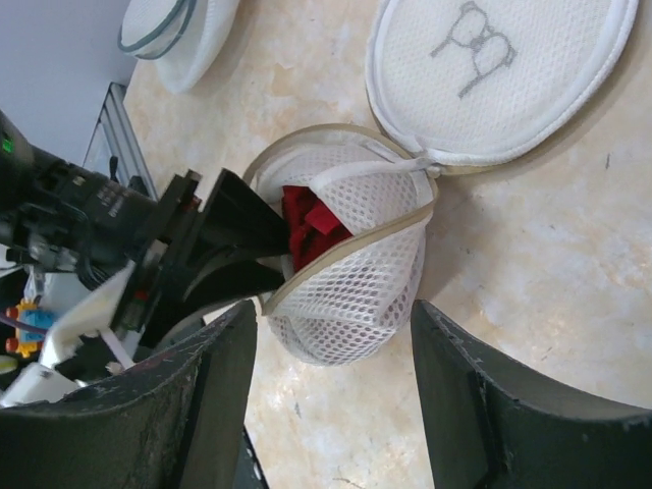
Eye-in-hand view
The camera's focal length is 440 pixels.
**Question:** Determine whether the unzipped laundry bag at (x=362, y=295) is positioned to the right of the gripper in the frame.
[A] Yes
[B] No
**Answer:** A

**Question:** What forward advance puts the fingertips level with the unzipped laundry bag at (x=362, y=295)?
[A] 0.03 metres
[B] 0.05 metres
**Answer:** B

